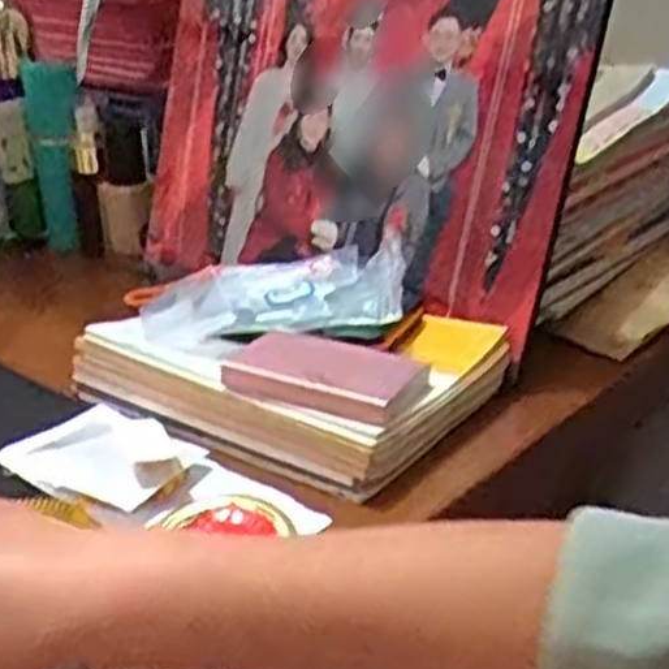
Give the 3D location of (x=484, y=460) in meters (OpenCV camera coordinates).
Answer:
(0.081, 0.068, 0.545)

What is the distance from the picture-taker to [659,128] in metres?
0.70

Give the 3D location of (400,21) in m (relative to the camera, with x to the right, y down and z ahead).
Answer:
(0.038, -0.182, 0.621)

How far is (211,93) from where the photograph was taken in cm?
70.1

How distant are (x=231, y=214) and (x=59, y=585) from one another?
40.1 cm

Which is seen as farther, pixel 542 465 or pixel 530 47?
pixel 542 465

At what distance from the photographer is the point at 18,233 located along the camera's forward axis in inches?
32.40

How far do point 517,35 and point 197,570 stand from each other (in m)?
0.37

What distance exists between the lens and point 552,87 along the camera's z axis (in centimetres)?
56.2

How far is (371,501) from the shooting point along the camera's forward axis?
48.6cm

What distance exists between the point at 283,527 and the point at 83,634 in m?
0.13

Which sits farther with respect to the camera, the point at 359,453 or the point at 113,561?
the point at 359,453

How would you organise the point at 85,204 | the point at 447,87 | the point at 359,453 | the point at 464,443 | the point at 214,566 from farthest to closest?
the point at 85,204 > the point at 447,87 > the point at 464,443 > the point at 359,453 > the point at 214,566

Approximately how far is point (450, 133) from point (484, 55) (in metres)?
0.04

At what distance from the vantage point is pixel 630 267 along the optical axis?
2.188 feet

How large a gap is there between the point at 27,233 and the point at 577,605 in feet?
2.05

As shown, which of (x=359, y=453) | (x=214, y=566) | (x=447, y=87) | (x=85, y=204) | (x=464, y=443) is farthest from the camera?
(x=85, y=204)

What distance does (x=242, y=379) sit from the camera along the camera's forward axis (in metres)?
0.52

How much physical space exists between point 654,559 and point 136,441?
28.0cm

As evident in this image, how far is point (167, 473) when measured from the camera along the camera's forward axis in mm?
491

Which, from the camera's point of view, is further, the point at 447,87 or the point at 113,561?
the point at 447,87

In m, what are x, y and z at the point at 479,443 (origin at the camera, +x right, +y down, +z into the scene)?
(0.078, 0.059, 0.548)

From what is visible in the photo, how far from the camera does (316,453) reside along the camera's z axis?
49.5cm
